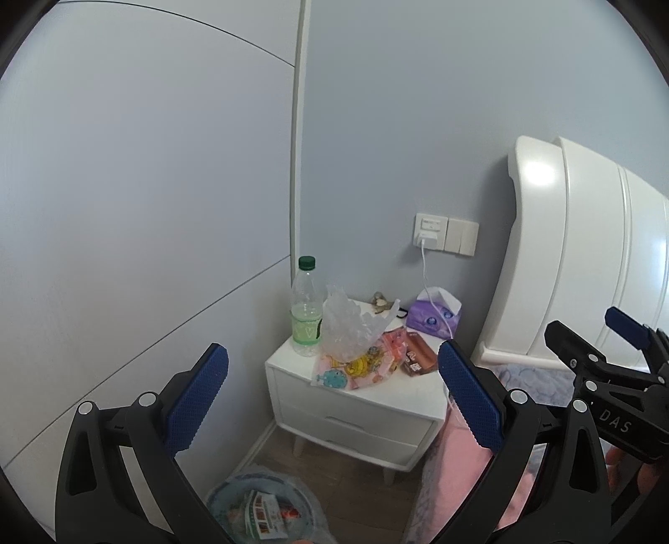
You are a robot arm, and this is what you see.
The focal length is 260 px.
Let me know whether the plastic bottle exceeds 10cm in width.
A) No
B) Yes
A
